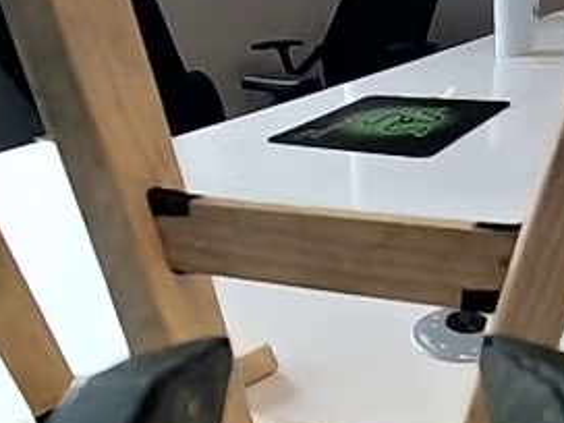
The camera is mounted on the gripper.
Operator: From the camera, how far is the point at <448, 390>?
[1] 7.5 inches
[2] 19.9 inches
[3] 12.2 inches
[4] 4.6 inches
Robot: [3] 12.2 inches
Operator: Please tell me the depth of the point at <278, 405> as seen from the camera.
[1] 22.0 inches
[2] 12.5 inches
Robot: [2] 12.5 inches
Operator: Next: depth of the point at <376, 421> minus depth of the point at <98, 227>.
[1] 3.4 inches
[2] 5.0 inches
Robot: [1] 3.4 inches
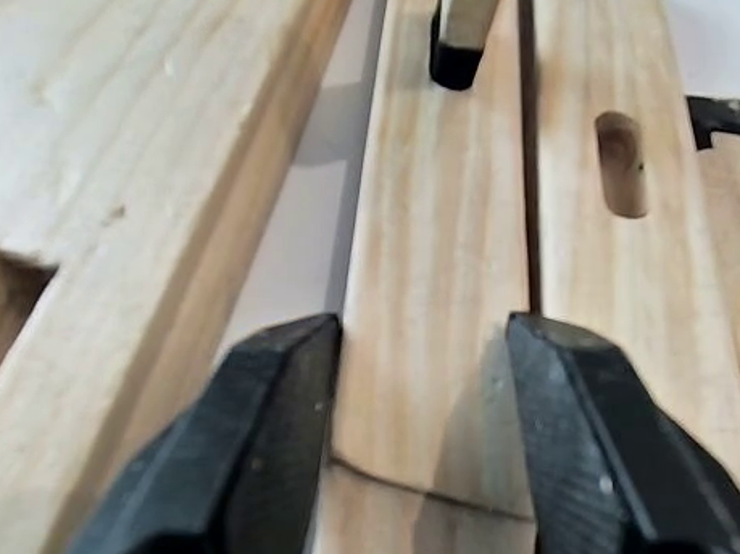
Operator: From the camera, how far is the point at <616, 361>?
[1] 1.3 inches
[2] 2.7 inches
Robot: [2] 2.7 inches
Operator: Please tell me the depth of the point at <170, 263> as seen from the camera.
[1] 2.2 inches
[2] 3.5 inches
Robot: [2] 3.5 inches
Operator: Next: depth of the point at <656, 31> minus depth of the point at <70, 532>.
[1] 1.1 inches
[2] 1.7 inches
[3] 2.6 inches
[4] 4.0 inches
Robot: [3] 2.6 inches
